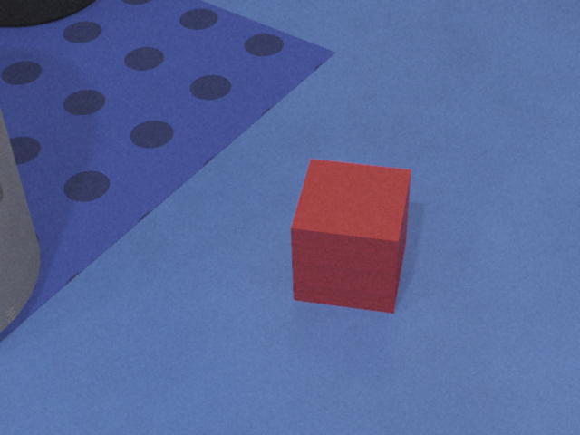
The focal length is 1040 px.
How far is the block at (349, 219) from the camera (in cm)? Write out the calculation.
Physical span ≈ 4.4 cm
Edges: (340, 305), (356, 164)
Apparent span = √((356 - 340)² + (305 - 164)²) = 142 px
Depth = focal length · physical span / apparent span = 1040 · 4.4 / 142 = 32.2 cm
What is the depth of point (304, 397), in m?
0.295
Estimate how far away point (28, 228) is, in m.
0.314
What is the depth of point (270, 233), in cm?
34.3
